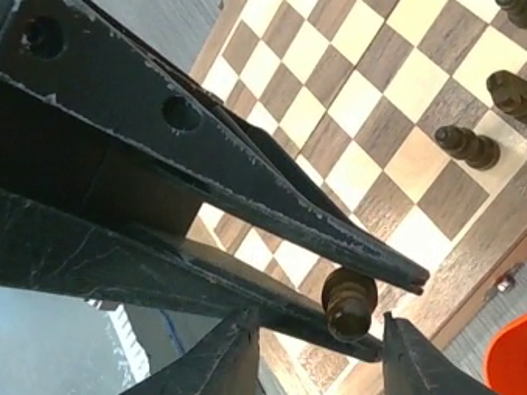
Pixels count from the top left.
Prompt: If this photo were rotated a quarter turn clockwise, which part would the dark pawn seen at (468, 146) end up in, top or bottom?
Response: Bottom

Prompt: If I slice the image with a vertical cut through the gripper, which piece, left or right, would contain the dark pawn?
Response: Right

